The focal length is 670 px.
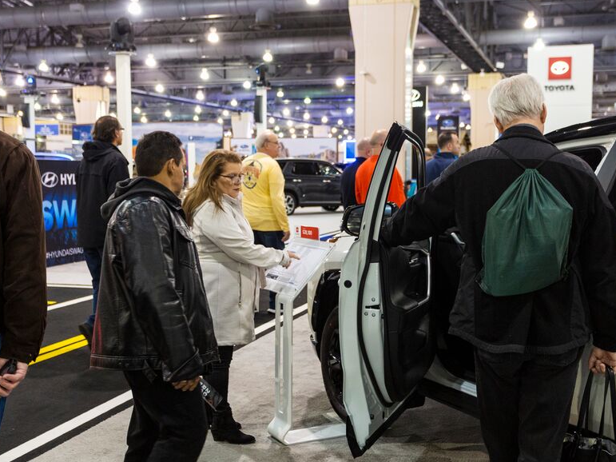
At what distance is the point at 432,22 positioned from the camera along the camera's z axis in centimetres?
1642

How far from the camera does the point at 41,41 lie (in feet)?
81.8

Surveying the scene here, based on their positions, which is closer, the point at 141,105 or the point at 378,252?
the point at 378,252

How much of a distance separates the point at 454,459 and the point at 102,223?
10.7 feet

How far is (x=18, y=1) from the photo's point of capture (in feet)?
69.5

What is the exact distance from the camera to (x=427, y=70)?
90.6 feet

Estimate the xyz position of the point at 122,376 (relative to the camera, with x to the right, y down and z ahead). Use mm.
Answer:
(-1312, 1034, 4795)

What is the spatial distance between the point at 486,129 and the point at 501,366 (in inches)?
824

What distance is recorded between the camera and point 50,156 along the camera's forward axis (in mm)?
16281

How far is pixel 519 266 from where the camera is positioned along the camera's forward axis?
2056 millimetres

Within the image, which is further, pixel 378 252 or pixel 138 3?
pixel 138 3

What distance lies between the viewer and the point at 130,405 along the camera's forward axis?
430 cm

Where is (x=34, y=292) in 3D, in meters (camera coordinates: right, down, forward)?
(-0.84, 0.19, 2.09)

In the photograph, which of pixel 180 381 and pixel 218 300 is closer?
pixel 180 381

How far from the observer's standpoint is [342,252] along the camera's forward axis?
4.04 m

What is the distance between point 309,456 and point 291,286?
0.90 m

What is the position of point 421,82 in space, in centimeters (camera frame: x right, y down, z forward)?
(502, -655, 2974)

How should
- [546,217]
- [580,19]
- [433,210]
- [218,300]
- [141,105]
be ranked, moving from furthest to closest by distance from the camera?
[141,105]
[580,19]
[218,300]
[433,210]
[546,217]

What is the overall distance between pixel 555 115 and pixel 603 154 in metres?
6.42

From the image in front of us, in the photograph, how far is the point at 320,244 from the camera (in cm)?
381

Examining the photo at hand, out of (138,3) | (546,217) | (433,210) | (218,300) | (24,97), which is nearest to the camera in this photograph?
(546,217)

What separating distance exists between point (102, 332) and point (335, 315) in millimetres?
1623

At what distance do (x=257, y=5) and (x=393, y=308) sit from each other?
15362mm
